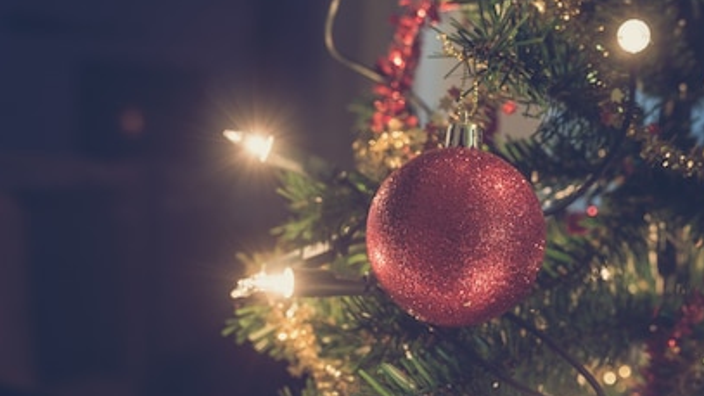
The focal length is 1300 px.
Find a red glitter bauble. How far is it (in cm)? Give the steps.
Location: (455, 237)
Edges: (376, 277), (535, 196)
Size in the image = sqrt((535 - 376)**2 + (277 - 196)**2) = 178 px
Physical size ~ 5.8 cm
Distance = focal length * physical size / size in the image = 1300 * 5.8 / 178 = 42.4 cm
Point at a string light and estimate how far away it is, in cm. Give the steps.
Location: (298, 284)
Edges: (234, 287), (367, 282)
Size in the image = sqrt((367 - 234)**2 + (287 - 282)**2) = 133 px
Physical size ~ 4.8 cm
Distance = focal length * physical size / size in the image = 1300 * 4.8 / 133 = 46.9 cm
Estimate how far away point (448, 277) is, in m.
0.421
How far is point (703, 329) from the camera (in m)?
0.536
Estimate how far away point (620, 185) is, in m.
0.523
